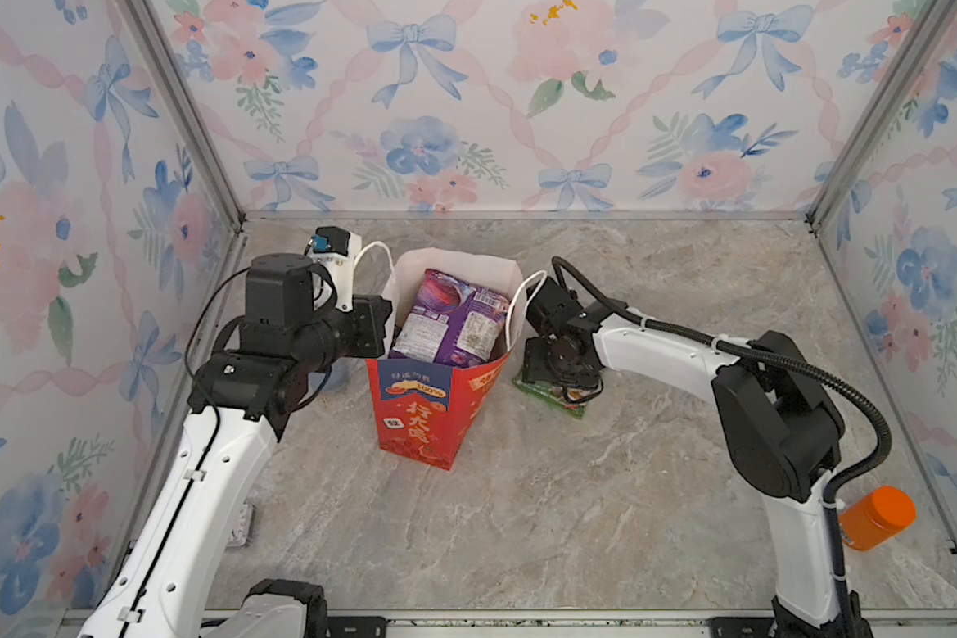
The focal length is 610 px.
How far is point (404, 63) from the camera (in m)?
1.022
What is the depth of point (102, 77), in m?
0.859
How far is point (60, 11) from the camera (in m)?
0.776
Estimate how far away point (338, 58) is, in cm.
100.6
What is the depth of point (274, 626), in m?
0.592
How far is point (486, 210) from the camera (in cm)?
125.5
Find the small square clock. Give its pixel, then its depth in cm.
(241, 531), 82.0 cm
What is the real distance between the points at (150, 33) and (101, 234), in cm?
32.3
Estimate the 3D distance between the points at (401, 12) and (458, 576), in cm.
82.7
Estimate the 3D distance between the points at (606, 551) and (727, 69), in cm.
78.6
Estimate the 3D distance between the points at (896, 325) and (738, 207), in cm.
36.5
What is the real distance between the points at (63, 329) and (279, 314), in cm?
40.1
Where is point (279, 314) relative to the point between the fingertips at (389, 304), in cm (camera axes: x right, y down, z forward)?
-6.4, 0.1, -21.6
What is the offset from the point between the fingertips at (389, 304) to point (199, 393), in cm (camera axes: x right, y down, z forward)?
-11.5, 6.4, -26.2
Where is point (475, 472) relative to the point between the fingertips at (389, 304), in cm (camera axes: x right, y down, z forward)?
10.5, 25.4, 13.0
